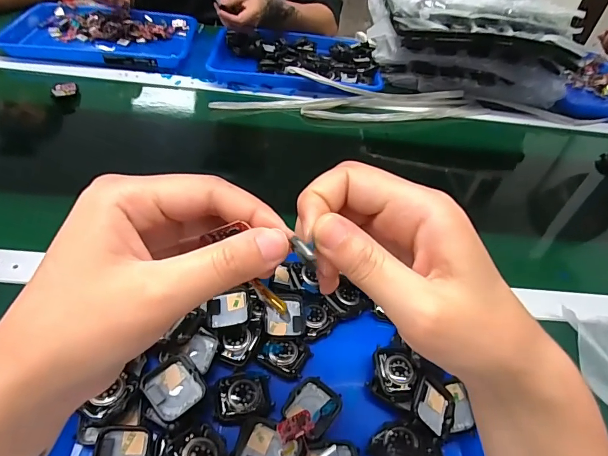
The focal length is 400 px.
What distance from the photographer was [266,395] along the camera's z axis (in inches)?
12.68

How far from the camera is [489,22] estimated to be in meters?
0.73

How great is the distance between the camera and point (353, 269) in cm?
16.2

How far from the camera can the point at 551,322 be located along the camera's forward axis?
0.44 meters

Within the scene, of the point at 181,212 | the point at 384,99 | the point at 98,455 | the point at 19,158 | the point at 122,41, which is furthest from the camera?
the point at 19,158

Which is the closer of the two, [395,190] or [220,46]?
[395,190]

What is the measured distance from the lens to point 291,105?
0.71 m

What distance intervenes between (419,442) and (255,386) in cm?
13.0

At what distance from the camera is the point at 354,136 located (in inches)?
36.20

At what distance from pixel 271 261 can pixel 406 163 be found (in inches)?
31.75

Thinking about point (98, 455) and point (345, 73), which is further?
point (345, 73)

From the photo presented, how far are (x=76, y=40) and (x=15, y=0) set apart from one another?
283 millimetres

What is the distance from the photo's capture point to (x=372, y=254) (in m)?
0.16

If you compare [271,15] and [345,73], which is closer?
[345,73]

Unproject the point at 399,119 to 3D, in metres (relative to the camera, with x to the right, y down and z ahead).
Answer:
(0.171, -0.194, 0.722)

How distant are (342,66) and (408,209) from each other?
0.67 m

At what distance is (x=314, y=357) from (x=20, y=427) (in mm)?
241

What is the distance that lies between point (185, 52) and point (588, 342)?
778mm

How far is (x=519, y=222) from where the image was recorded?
105.6 cm

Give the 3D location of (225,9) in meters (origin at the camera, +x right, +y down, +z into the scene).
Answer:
(-0.147, -0.410, 0.755)

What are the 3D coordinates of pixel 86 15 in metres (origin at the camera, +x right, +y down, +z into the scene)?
(-0.466, -0.454, 0.862)

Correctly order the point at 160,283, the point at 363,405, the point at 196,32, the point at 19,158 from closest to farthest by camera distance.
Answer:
the point at 160,283, the point at 363,405, the point at 196,32, the point at 19,158

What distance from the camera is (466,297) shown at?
0.15 m
